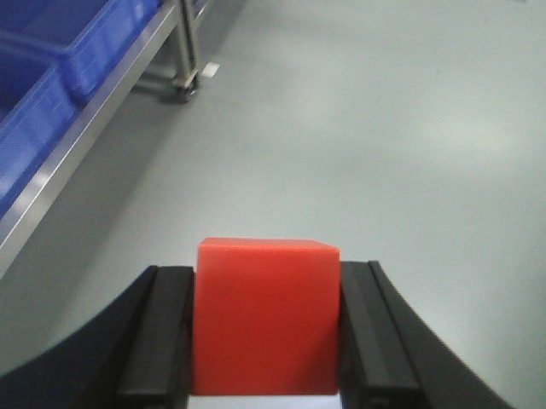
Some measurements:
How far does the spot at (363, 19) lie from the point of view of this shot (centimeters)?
180.9 centimeters.
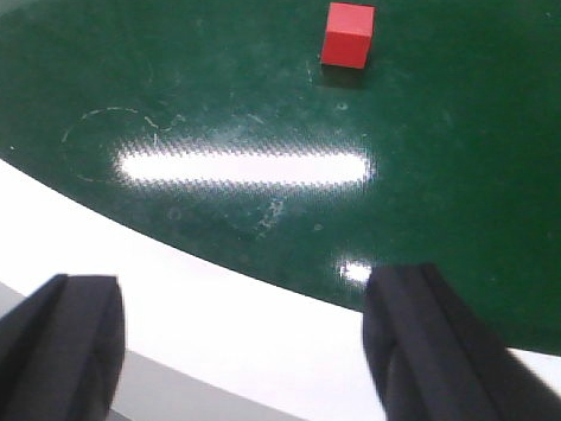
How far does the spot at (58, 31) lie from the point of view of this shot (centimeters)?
46.5 centimeters.
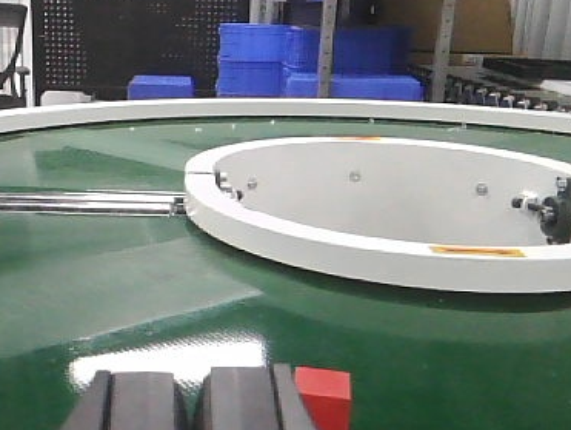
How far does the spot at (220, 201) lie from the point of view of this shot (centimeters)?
85.0 centimeters.
